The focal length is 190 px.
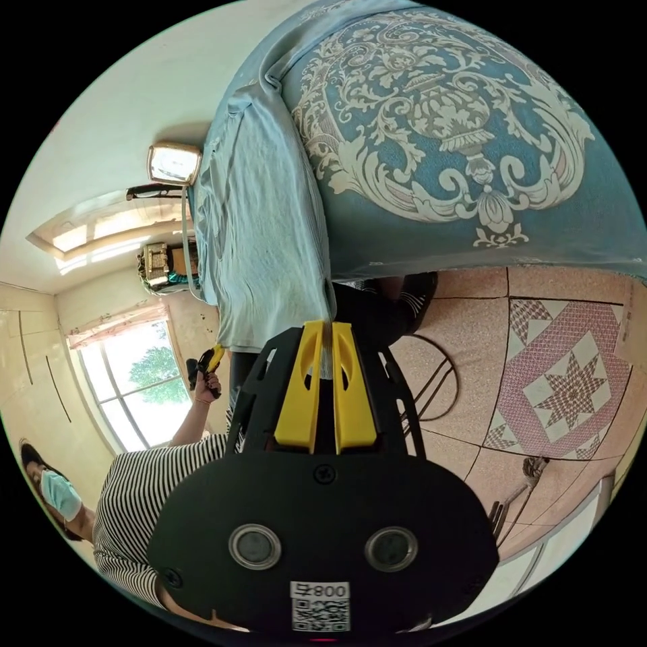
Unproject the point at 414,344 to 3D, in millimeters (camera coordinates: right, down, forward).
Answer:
(430, 67, 875)

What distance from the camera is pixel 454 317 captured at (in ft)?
2.27

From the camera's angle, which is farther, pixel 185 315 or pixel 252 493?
pixel 185 315

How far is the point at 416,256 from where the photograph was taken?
0.719 feet

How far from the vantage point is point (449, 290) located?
2.234 ft

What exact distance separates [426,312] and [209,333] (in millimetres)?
4117

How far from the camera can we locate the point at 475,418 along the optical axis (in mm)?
702

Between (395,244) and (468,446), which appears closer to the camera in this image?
(395,244)

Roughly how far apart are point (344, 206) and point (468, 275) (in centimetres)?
66.0

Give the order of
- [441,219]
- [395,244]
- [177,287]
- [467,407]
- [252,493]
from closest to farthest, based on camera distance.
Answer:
[252,493] < [441,219] < [395,244] < [467,407] < [177,287]

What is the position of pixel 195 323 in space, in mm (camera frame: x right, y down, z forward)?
(-2737, -150, 3384)

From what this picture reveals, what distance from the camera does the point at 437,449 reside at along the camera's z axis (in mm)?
907

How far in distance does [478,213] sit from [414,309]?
1.956ft

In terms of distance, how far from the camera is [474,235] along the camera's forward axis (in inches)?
5.79

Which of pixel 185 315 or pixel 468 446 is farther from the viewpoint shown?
pixel 185 315

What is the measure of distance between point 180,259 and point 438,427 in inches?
151.32

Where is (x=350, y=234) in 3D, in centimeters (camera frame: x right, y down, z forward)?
(3.0, -12.6, 23.2)

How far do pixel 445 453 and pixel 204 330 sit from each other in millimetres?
4336

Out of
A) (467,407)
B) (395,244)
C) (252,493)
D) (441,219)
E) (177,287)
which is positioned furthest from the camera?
(177,287)

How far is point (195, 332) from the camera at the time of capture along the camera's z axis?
341.7 centimetres

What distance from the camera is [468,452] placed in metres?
0.75

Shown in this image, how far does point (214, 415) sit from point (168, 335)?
205.1 cm

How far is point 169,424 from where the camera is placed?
321.5 centimetres
